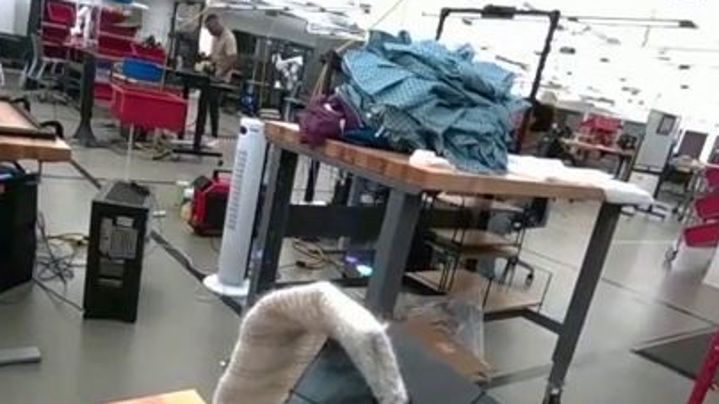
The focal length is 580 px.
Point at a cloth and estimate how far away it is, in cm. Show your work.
Pixel: (433, 96)
Edge pixels: (346, 72), (512, 122)
Span in pixels = sqrt((512 - 346)^2 + (122 - 72)^2) = 173 px
Physical span: about 54.3 cm
Depth = focal length * physical span / span in pixels = 580 * 54.3 / 173 = 182.0 cm
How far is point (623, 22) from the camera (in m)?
5.02
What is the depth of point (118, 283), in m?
2.58
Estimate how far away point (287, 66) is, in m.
5.44
